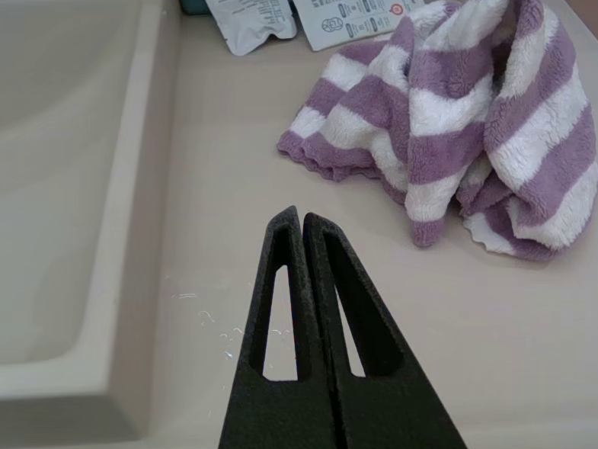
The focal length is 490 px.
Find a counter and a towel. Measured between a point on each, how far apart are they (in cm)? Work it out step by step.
Counter: at (581, 328), depth: about 26.6 cm
Towel: at (451, 115), depth: about 26.6 cm
Difference in the image plane: about 13.7 cm
Depth difference = 26.6 - 26.6 = 0.0 cm
Total distance = sqrt(difference in the image plane^2 + depth difference^2) = sqrt(13.7^2 + 0.0^2) = 13.7 cm
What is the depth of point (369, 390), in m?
0.077
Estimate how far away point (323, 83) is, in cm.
35.2
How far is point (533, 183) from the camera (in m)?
0.266
